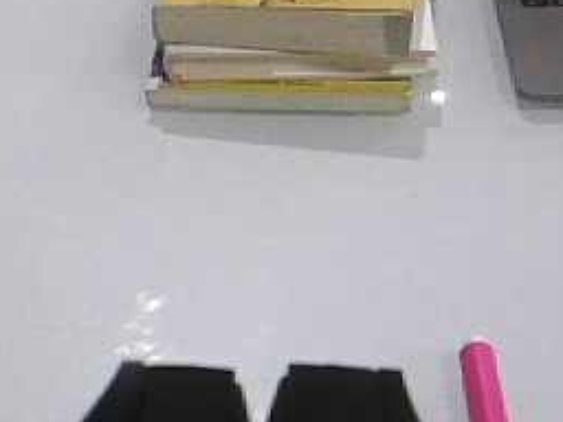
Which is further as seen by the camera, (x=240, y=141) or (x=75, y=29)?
(x=75, y=29)

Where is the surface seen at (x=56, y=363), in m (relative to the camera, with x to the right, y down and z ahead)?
(-0.103, 0.070, 0.493)

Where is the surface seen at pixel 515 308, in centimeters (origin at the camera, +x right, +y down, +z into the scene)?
(11.1, 4.6, 51.5)

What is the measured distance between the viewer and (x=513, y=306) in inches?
20.26

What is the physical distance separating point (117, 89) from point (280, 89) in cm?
10.2

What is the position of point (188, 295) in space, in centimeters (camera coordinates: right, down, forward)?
(-4.5, 4.1, 52.3)

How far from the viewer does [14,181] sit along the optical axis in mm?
586

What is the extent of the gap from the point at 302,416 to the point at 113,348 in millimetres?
406

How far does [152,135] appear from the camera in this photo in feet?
2.012

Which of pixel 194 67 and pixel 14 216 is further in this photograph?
pixel 194 67

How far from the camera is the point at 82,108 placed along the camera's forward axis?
633 millimetres

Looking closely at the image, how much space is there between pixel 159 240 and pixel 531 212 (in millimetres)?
193

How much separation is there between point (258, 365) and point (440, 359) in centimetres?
8.3

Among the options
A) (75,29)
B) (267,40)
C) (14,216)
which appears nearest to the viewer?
(14,216)

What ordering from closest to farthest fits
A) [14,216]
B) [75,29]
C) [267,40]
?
[14,216] < [267,40] < [75,29]

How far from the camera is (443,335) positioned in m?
0.503

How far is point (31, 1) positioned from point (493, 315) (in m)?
0.388

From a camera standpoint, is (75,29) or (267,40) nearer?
(267,40)

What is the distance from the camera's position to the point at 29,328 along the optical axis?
1.669 ft

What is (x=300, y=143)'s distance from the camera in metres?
0.607

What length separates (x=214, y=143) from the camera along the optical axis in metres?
0.608

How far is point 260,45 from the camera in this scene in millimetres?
605

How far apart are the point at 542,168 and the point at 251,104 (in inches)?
6.56
